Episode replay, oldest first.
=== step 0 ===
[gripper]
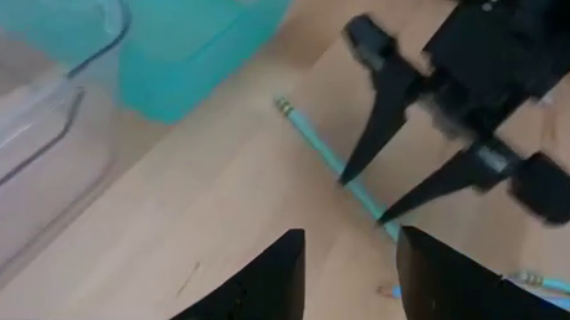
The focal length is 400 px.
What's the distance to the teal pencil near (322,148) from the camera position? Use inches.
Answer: 12.8 in
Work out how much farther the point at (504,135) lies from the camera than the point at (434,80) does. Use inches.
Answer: 6.0 in
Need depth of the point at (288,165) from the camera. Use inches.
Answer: 12.1 in
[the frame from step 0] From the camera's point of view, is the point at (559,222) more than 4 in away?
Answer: Yes
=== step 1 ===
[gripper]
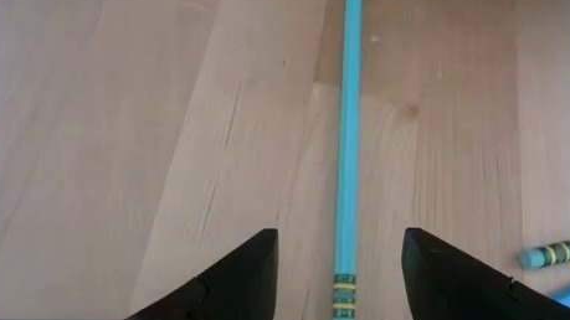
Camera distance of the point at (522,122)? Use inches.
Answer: 6.9 in
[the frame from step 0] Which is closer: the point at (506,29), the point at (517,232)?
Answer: The point at (506,29)
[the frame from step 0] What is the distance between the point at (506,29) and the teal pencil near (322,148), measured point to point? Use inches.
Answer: 6.3 in
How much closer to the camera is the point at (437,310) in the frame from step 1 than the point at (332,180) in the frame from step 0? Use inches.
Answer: 9.1 in
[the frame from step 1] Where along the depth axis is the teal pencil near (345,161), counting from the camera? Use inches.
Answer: 6.3 in
